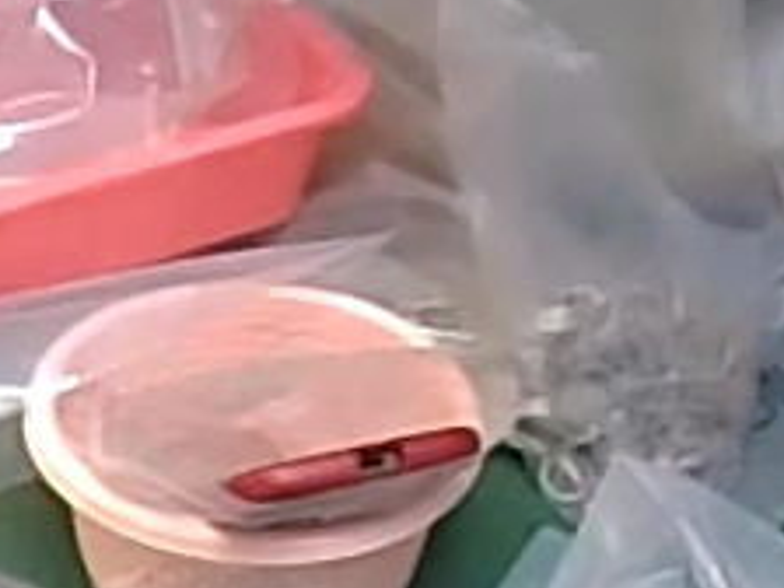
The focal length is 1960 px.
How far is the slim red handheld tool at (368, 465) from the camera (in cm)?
59.2
